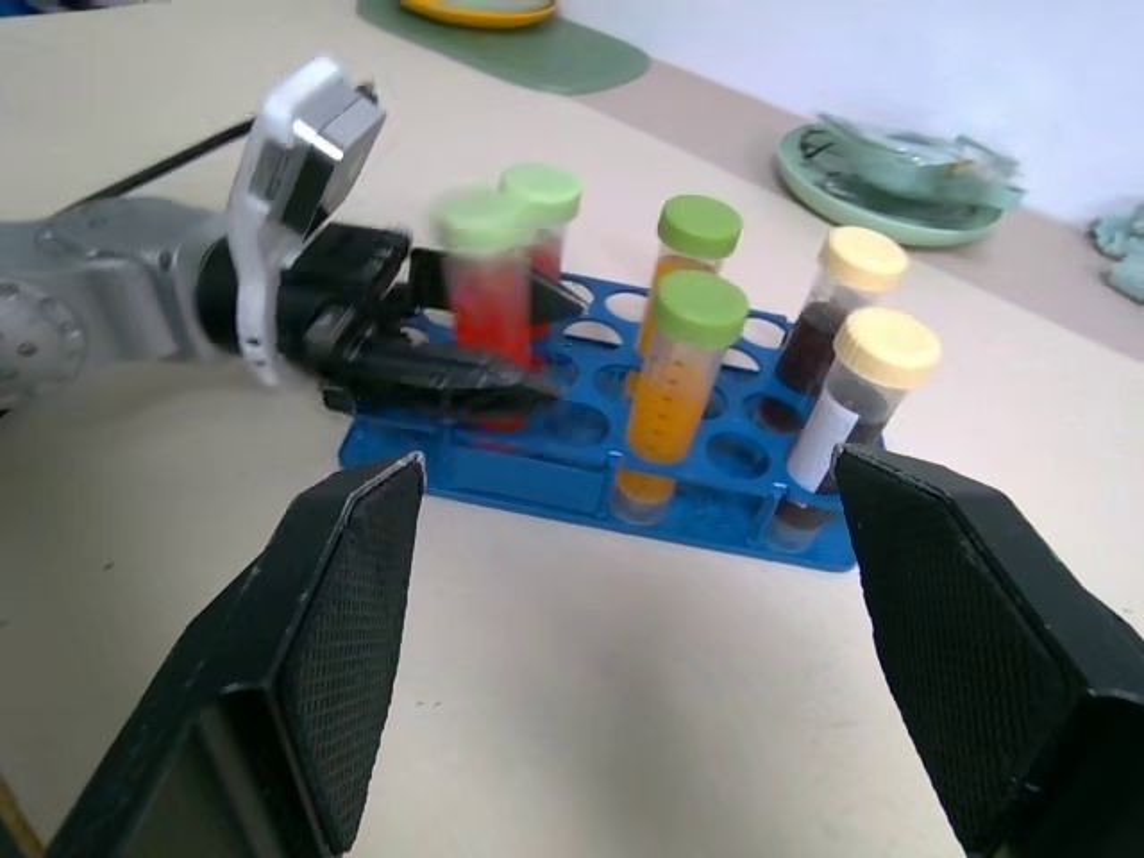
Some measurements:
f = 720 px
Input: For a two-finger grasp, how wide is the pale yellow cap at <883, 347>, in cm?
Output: I'd estimate 3.2 centimetres.
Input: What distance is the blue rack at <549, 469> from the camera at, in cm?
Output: Around 29.2 centimetres.
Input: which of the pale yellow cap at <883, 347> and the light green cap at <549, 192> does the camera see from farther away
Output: I think the light green cap.
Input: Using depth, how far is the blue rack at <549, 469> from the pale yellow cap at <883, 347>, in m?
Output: roughly 0.133 metres
